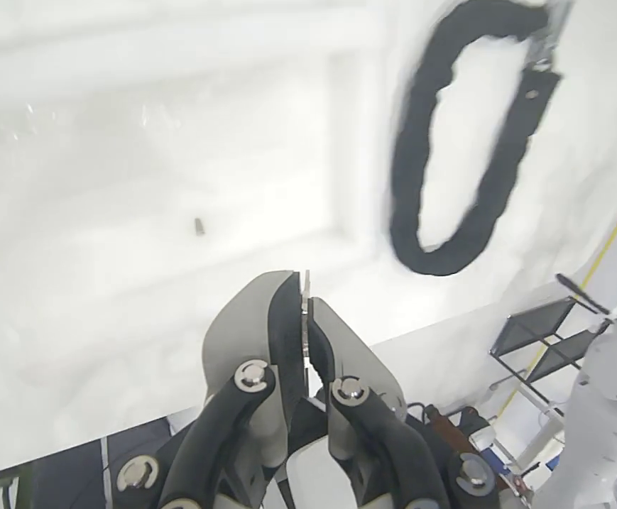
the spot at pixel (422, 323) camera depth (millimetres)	443
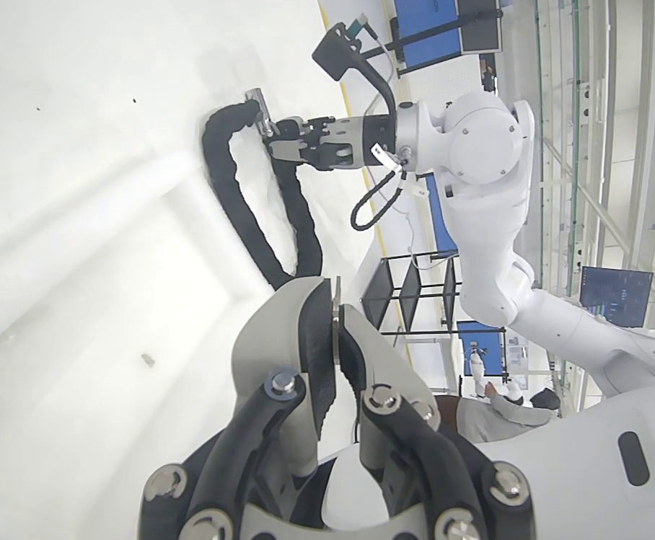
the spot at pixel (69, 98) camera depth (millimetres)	240
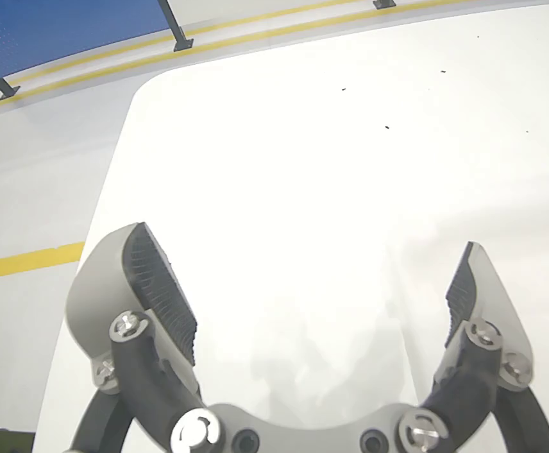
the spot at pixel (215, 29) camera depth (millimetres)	2243
